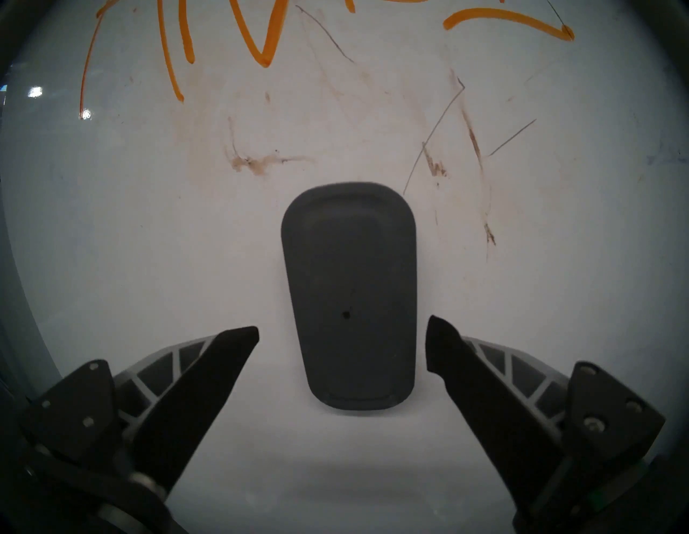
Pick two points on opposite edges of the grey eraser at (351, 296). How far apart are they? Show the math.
Real size ~ 5.9 cm
Edge pixels: (291, 298), (416, 295)
Size in pixels = sqrt((416 - 291)**2 + (298 - 295)**2) = 125 px
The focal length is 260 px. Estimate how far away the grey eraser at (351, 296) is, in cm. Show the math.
Depth = focal length * real size / size in pixels = 260 * 5.9 / 125 = 12.3 cm
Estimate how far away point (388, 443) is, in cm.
18.8
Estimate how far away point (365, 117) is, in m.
0.114
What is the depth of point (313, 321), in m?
0.127
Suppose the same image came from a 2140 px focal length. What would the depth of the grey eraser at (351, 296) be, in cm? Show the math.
Depth = focal length * real size / size in pixels = 2140 * 5.9 / 125 = 101.0 cm
